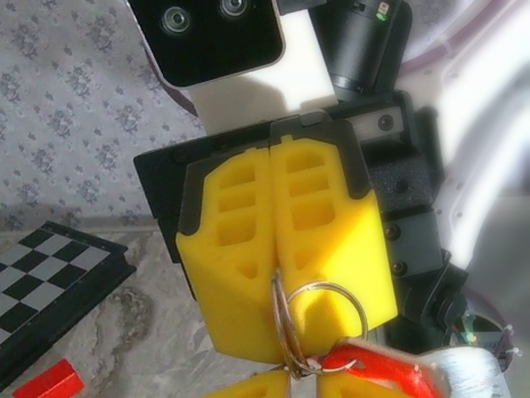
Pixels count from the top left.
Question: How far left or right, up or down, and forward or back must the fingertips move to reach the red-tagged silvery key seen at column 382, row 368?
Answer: About 0.6 inches right, 0.2 inches up and 0.1 inches forward.

